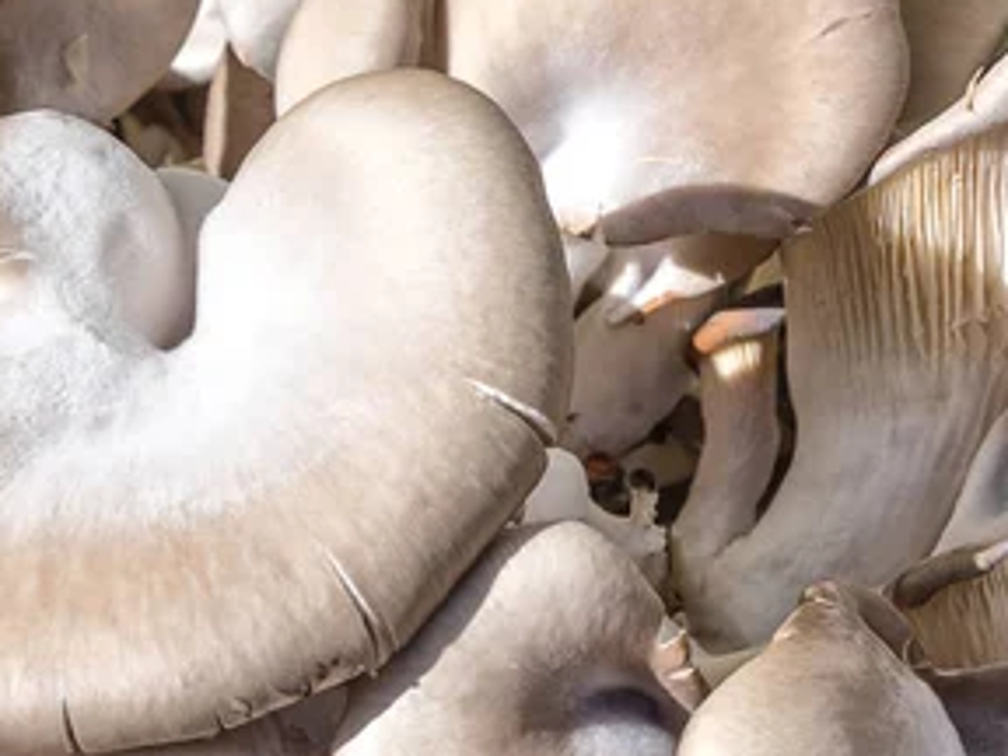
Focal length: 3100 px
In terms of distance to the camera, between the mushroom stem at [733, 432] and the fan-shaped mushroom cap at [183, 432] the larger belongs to the mushroom stem.
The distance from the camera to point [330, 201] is 35.6 centimeters.
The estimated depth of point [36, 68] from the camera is 45.8 centimeters.
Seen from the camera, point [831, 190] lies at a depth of 38.7 centimeters.
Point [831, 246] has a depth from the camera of 40.3 centimeters.
